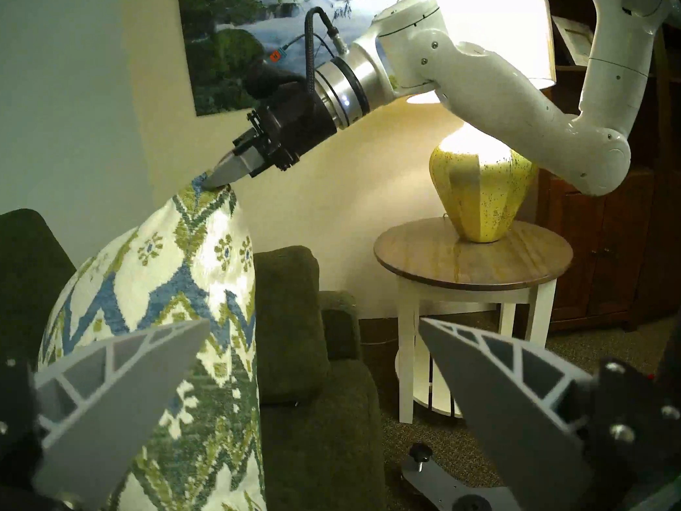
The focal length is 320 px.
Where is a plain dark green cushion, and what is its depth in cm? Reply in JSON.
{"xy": [292, 369], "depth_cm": 50.8}
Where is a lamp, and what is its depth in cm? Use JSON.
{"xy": [495, 8], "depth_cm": 63.1}
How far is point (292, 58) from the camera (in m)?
1.332
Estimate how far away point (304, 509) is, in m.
0.375
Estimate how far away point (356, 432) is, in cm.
50.4
